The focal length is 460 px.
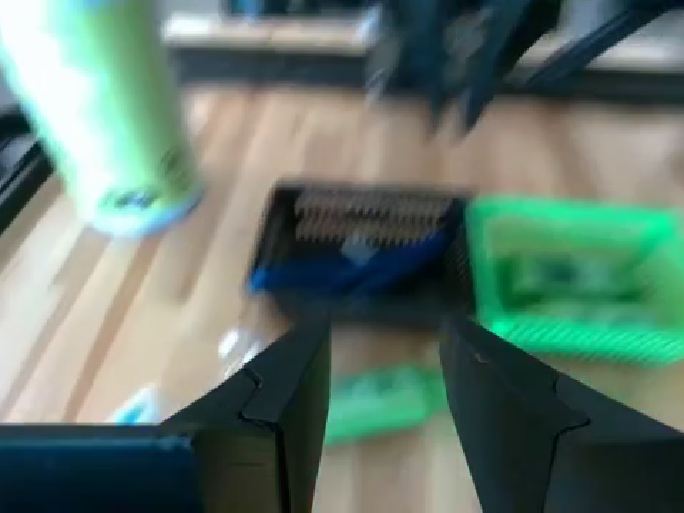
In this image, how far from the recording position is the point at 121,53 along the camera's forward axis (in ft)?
0.980

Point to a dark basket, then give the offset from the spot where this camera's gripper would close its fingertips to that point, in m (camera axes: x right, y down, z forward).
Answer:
(358, 234), offset (0.003, -0.038, 0.274)

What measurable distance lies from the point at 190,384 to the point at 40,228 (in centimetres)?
21.9

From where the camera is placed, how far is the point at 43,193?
0.435 m

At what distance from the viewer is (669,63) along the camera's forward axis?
60.2 centimetres

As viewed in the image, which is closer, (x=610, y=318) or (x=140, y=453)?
(x=140, y=453)

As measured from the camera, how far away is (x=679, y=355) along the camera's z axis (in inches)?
11.45

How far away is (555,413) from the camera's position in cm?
6.1

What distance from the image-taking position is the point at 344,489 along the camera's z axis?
0.265 meters

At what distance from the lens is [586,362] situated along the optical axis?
1.043 ft

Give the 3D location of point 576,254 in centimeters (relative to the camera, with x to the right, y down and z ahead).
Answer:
(18.4, -0.2, 35.9)

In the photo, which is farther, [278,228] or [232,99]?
[232,99]

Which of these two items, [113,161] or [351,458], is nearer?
[351,458]

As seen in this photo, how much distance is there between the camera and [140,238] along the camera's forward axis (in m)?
0.398

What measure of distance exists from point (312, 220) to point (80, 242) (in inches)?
7.91

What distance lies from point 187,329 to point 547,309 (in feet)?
0.847

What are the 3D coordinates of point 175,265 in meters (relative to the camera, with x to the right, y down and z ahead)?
(-0.136, 0.008, 0.379)

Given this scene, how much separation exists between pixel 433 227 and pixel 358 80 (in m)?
0.272
